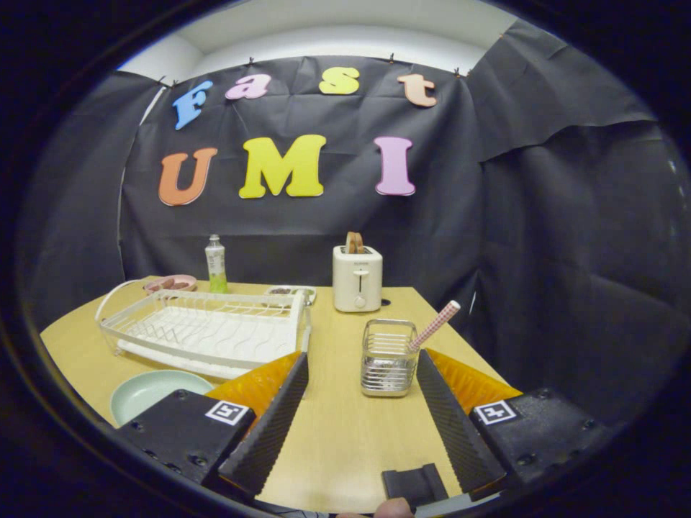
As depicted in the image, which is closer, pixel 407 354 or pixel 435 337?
pixel 407 354

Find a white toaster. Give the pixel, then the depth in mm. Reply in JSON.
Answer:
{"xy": [356, 278], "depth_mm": 563}

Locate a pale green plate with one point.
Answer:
(147,391)

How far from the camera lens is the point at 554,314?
436 mm

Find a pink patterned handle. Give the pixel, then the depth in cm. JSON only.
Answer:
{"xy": [434, 326], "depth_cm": 25.7}

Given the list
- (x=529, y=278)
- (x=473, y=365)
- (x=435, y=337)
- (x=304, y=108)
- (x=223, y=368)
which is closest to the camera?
(x=223, y=368)

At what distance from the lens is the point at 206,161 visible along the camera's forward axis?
31.32 inches

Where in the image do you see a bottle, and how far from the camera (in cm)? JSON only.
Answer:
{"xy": [215, 264], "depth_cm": 62.1}

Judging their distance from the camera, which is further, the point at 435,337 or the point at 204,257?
the point at 204,257

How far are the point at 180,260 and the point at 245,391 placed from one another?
3.395ft

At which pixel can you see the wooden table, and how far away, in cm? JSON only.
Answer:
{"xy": [345, 432], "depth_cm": 18.7}

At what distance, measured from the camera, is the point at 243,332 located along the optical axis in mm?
418

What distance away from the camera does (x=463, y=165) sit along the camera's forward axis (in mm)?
885

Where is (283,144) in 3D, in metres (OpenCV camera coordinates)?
(-0.271, -0.549, 0.832)

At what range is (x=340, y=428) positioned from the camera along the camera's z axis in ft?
0.637

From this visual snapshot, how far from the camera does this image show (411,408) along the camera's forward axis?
23.0cm

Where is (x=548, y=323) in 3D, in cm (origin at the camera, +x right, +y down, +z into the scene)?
(59.0, 21.5, 45.3)

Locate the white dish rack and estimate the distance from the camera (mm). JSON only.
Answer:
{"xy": [204, 330], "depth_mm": 396}

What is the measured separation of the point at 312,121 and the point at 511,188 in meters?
0.869

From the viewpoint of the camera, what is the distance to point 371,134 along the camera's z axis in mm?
862

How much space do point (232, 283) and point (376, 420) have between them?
779 mm

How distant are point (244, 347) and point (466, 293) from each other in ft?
3.187

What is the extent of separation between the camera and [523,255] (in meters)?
0.617
